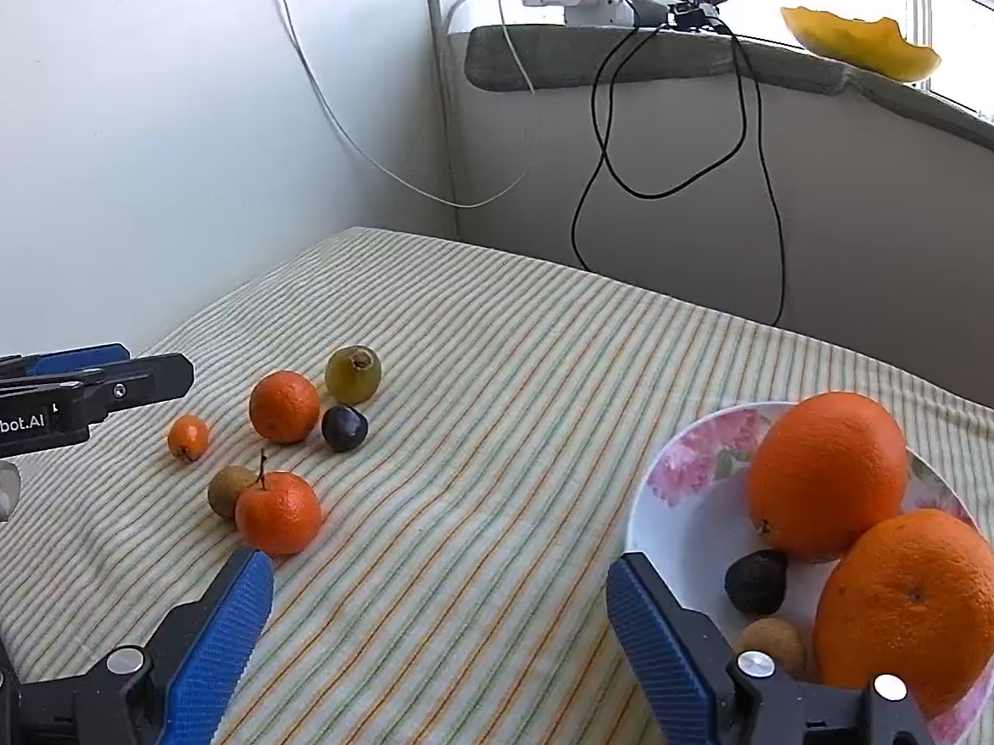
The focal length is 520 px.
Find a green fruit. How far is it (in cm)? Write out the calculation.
Location: (353, 371)
Endpoints: (325, 375), (381, 375)
Span in the image = 381 − 325 = 56 px
Actual span ≈ 3.2 cm
Distance = focal length × actual span ÷ span in the image = 520 × 3.2 ÷ 56 = 29.7 cm
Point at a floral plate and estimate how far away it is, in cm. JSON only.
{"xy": [687, 513], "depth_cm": 18.6}
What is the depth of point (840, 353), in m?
0.272
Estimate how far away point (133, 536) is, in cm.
23.6
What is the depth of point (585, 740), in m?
0.145
